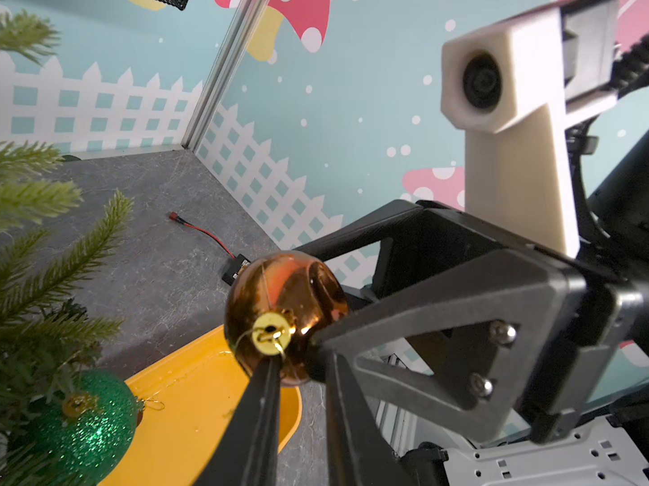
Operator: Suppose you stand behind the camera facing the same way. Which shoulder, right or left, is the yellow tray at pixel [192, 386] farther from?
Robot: Right
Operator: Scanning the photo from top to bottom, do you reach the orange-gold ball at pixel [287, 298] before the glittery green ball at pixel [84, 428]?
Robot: Yes
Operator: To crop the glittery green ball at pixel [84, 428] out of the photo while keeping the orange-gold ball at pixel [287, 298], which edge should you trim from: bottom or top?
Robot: Bottom
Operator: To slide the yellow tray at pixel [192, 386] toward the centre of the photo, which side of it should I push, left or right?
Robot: Left
